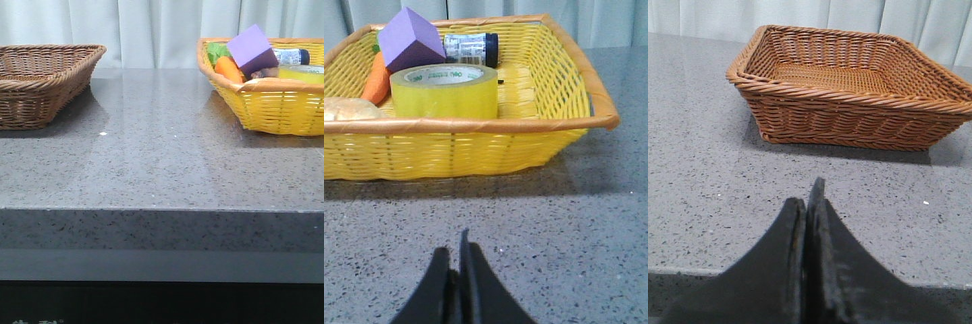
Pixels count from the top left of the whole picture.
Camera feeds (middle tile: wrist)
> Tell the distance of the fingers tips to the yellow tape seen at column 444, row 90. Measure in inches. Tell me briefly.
About 9.6 inches straight-line.
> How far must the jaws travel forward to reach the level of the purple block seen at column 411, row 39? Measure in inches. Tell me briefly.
About 15.3 inches along the axis.
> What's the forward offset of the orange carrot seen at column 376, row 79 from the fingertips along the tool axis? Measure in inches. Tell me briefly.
That'd be 15.1 inches.
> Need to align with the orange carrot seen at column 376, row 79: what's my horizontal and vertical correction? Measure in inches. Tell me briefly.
Go 3.9 inches left and 0.6 inches up.
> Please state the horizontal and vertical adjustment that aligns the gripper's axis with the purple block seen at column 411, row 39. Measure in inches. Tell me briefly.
2.1 inches left and 2.5 inches up.
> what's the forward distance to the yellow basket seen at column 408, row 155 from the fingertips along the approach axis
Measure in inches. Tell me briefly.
About 6.7 inches.
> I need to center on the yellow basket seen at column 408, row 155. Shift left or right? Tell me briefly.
Left, that's it.
